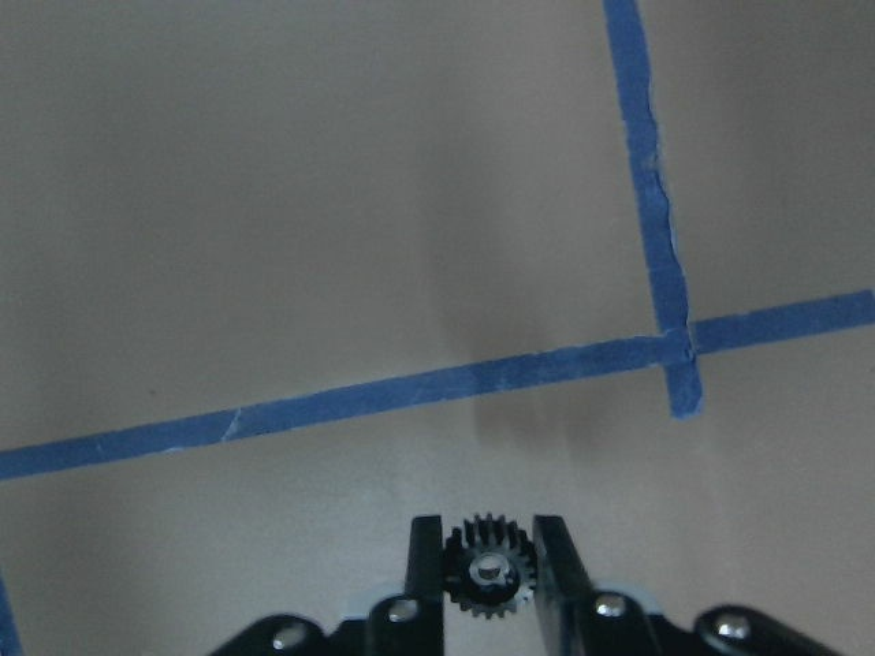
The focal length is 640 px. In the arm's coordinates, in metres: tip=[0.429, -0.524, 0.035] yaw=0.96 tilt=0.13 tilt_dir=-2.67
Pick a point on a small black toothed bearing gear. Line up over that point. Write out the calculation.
Small black toothed bearing gear: pixel (488, 576)
Where the gripper would land: (487, 556)
Offset right in the picture ≈ 0.002 m
Offset up in the picture ≈ 0.005 m (as if seen from straight overhead; perspective puts the point's pixel below the landing spot)
Picture right, in the arm's axes = (cos(yaw), sin(yaw)) = (cos(0.96), sin(0.96)) = (0.574, 0.819)
Picture up, in the arm's axes = (-sin(yaw), cos(yaw)) = (-0.819, 0.574)
Move = offset right × picture right + offset up × picture up = 0.002 × (0.574, 0.819) + 0.005 × (-0.819, 0.574) = (-0.003, 0.005) m
Goal = tip + move = (0.429, -0.524) + (-0.003, 0.005) = (0.426, -0.519) m
Distance to move = √((-0.003)² + 0.005²) = 0.006 m
Lined up before the move (within 0.02 m)? 0.006 < 0.02, so yes
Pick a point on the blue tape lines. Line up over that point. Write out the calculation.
Blue tape lines: pixel (676, 358)
Where the gripper would land: (487, 556)
Offset right in the picture ≈ 0.055 m
Offset up in the picture ≈ 0.046 m
Picture right, in the arm's axes = (cos(yaw), sin(yaw)) = (cos(0.96), sin(0.96)) = (0.574, 0.819)
Picture up, in the arm's axes = (-sin(yaw), cos(yaw)) = (-0.819, 0.574)
Move = offset right × picture right + offset up × picture up = 0.055 × (0.574, 0.819) + 0.046 × (-0.819, 0.574) = (-0.006, 0.071) m
Goal = tip + move = (0.429, -0.524) + (-0.006, 0.071) = (0.423, -0.453) m
Distance to move = √((-0.006)² + 0.071²) = 0.071 m
Lined up before the move (within 0.02 m)? 0.071 ≥ 0.02, so no
